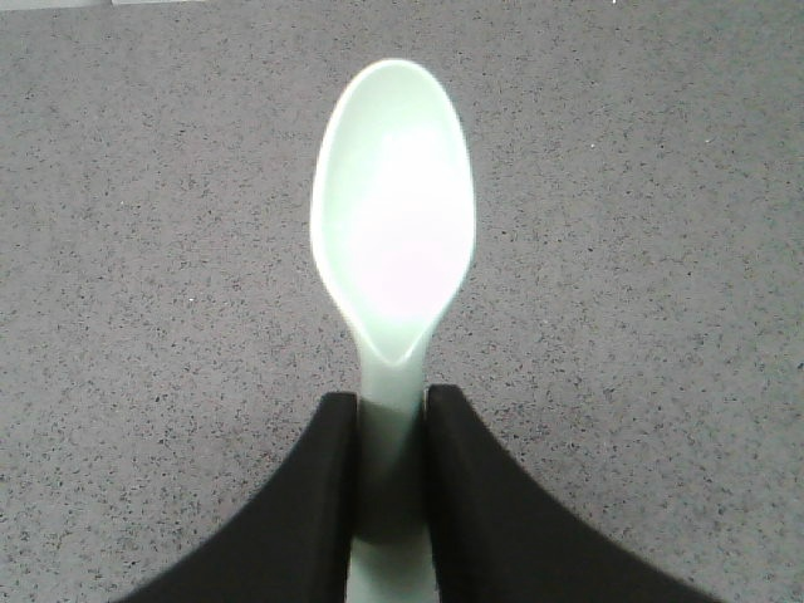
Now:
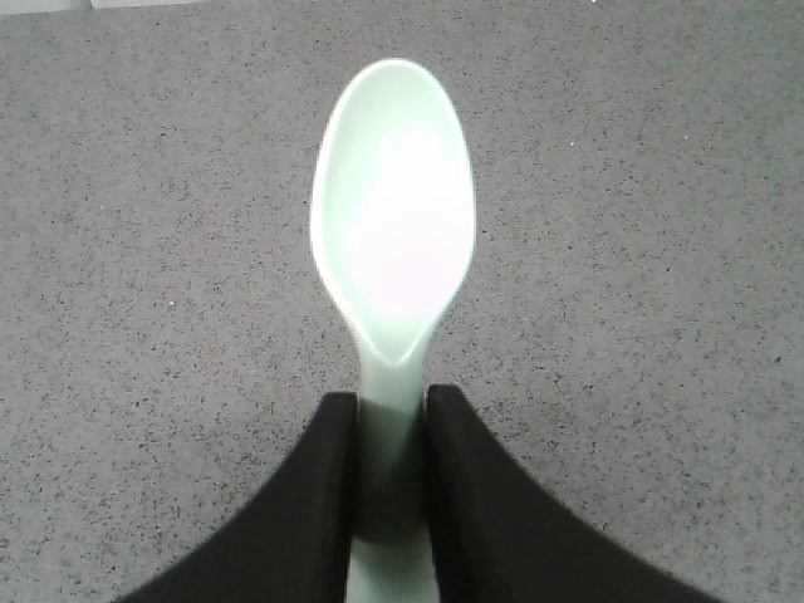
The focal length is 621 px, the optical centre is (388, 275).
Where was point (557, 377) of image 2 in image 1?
[577, 380]
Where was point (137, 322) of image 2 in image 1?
[157, 317]
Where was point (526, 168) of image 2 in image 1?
[547, 170]
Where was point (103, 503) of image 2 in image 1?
[123, 497]
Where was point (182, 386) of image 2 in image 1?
[202, 382]
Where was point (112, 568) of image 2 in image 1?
[132, 563]
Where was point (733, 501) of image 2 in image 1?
[755, 508]
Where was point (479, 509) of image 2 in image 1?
on the gripper
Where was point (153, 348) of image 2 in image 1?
[173, 344]
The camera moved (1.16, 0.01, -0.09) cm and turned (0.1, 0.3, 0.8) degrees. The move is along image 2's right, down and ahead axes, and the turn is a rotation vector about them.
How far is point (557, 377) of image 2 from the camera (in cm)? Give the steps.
Match in image 1: (577, 380)
Lens distortion: small
Corrected for the turn = (577, 380) rotated by (-0.1, -0.3, -0.8) degrees = (575, 378)
Shift in x = 575 - 557 = 18 px
Pixels from centre = 575 - 388 = 187 px
Depth = (focal length × move right - pixels from centre × move ahead) / shift = (621 × 1.16 - 187 × (-0.09)) / 18 = (720.36 - (-16.83)) / 18 = 737.19 / 18 = 41.0 cm
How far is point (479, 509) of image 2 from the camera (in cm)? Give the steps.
Match in image 1: it moves with the camera, so can't triangulate
Estimated depth ≈ 7.8 cm
